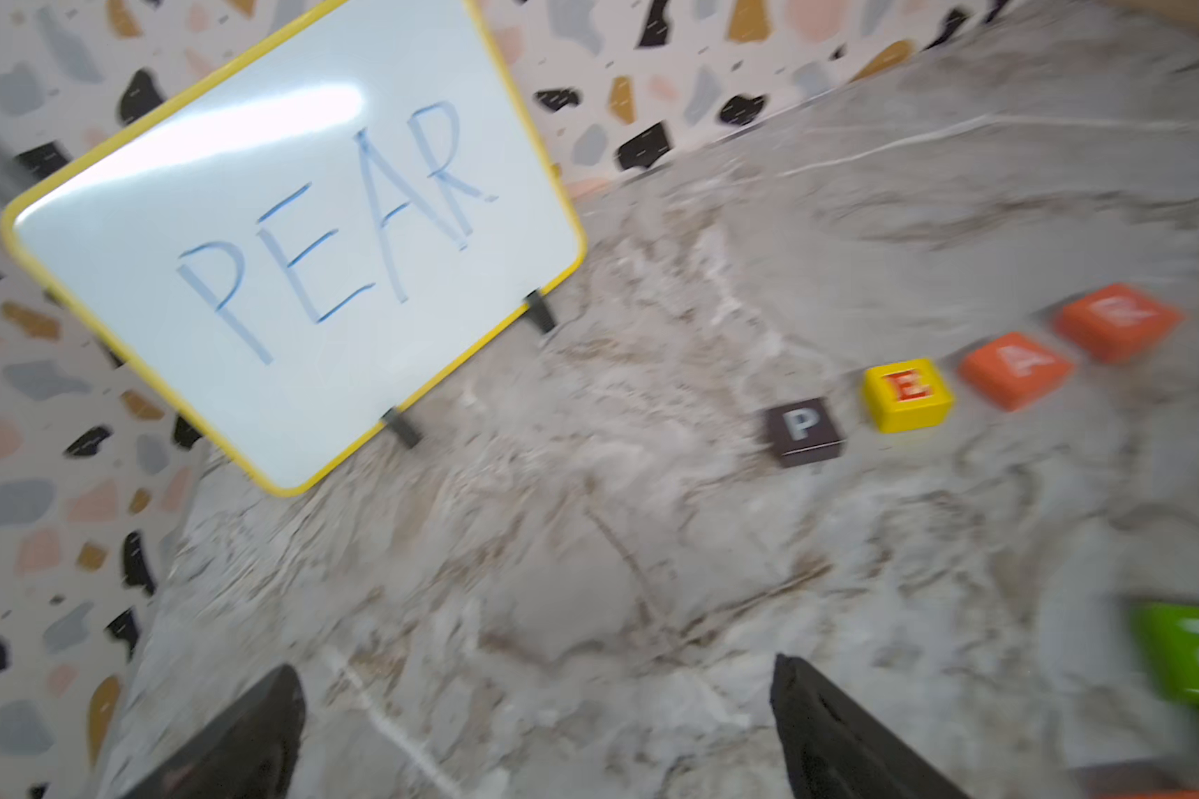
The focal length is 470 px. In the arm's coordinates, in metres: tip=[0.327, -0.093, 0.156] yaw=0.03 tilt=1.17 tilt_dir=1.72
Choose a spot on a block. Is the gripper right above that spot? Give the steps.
Block: pixel (909, 401)
Going straight down, the gripper lands at: (639, 765)
Offset right in the picture ≈ 0.159 m
Offset up in the picture ≈ 0.135 m
Picture right, in the arm's axes = (cos(yaw), sin(yaw)) = (cos(0.03), sin(0.03)) = (1.000, 0.030)
Picture up, in the arm's axes = (-sin(yaw), cos(yaw)) = (-0.030, 1.000)
Move = offset right × picture right + offset up × picture up = 0.159 × (1.000, 0.030) + 0.135 × (-0.030, 1.000) = (0.155, 0.140) m
New position = tip + move = (0.327, -0.093) + (0.155, 0.140) = (0.482, 0.047) m
Distance to move = √(0.155² + 0.140²) = 0.209 m
Lined up (within 0.02 m)? 0.209 ≥ 0.02, so no
